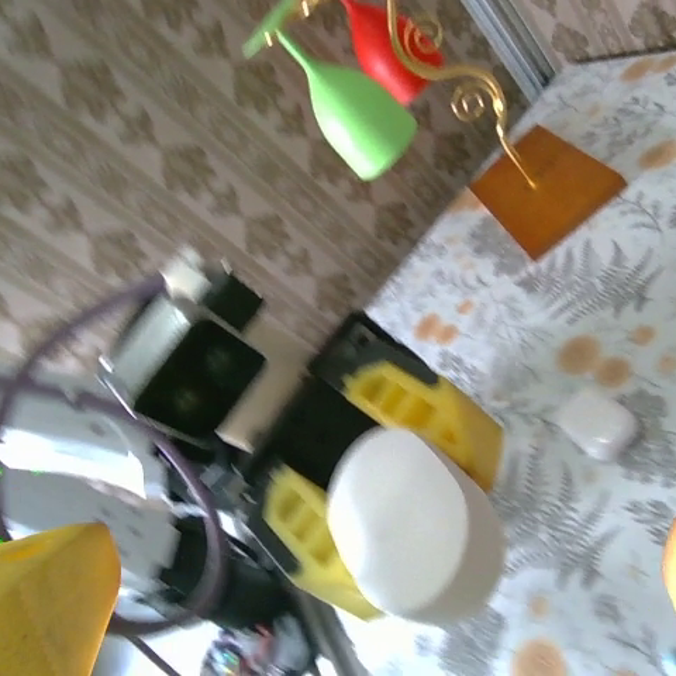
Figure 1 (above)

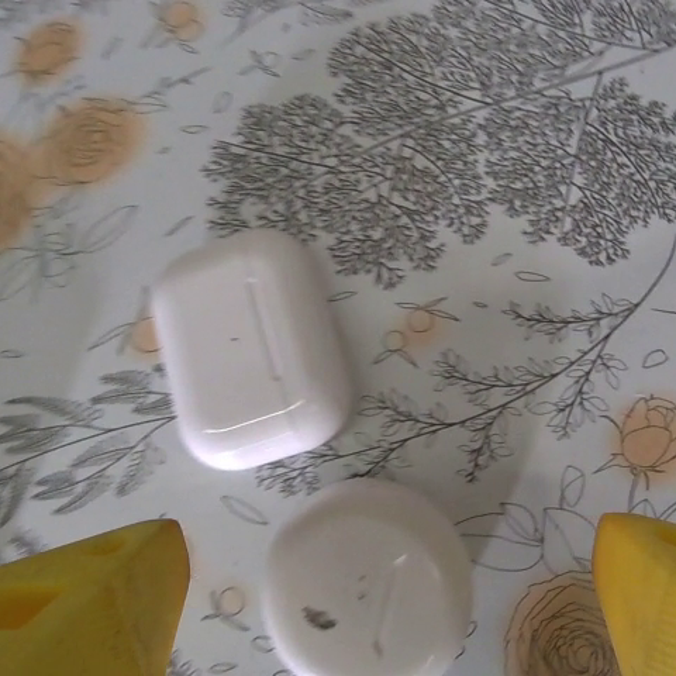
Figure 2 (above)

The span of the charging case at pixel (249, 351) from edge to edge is 44 millimeters.
